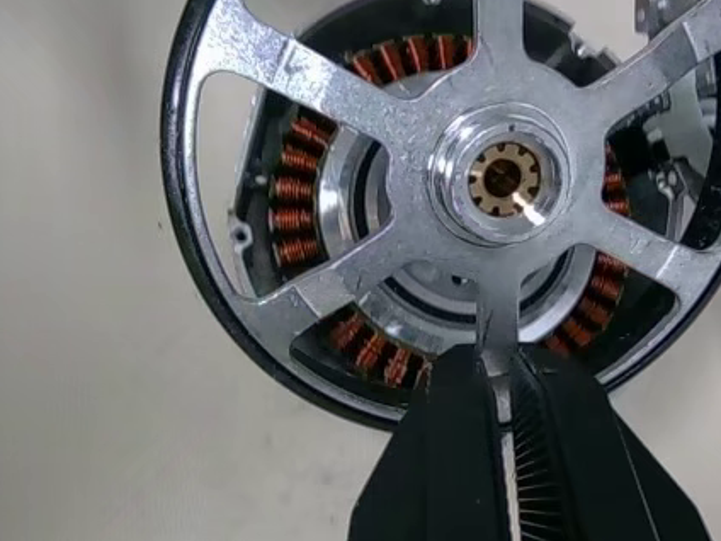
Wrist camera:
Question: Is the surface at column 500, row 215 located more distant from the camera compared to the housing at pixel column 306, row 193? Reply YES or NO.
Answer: NO.

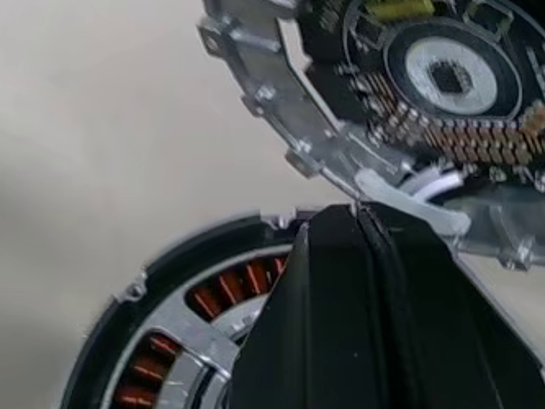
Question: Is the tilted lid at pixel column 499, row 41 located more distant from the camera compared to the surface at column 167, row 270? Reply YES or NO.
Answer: NO.

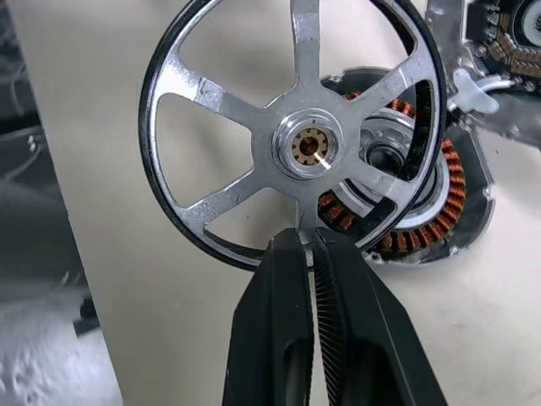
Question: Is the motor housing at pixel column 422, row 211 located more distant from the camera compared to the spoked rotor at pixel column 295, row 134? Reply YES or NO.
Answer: YES.

